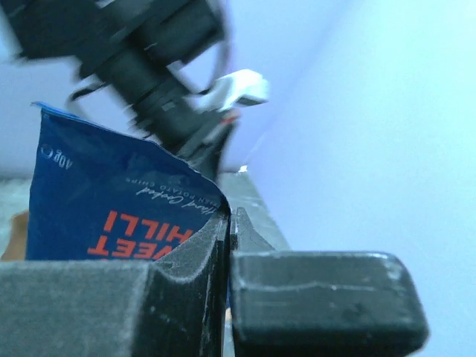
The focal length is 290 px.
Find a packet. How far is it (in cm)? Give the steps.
Position in the image: (113, 197)
Edge pixels: (32, 181), (220, 191)
Apparent span = √((220 - 32)² + (191 - 181)²) = 188 px
Physical span ≈ 8.8 cm
Depth = focal length × physical span / apparent span = 290 × 8.8 / 188 = 13.6 cm
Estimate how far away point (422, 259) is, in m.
0.620
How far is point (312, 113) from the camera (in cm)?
82.9
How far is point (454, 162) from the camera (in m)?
0.568
